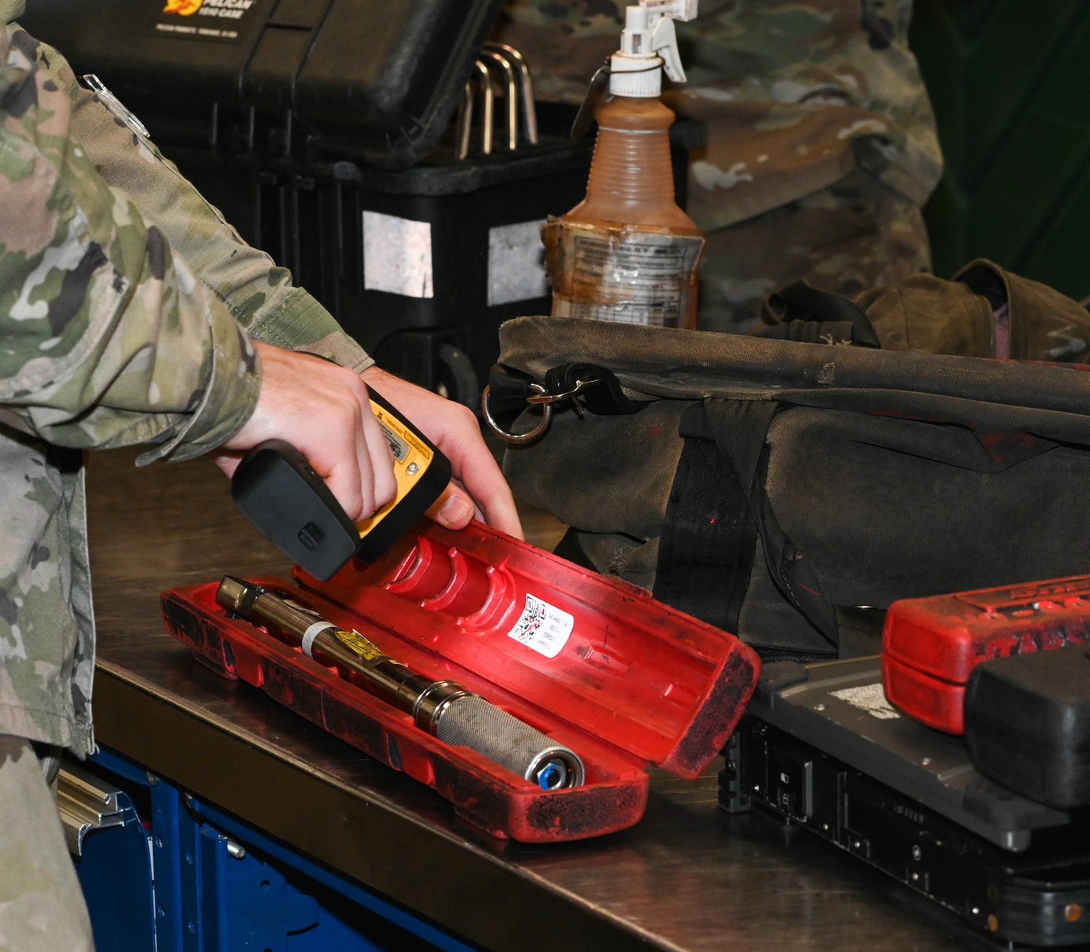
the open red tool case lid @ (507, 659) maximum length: 0.34 metres.
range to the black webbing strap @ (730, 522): 1.38 metres.
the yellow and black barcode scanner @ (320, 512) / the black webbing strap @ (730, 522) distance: 0.30 metres.
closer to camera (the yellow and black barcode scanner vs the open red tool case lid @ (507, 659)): The yellow and black barcode scanner.
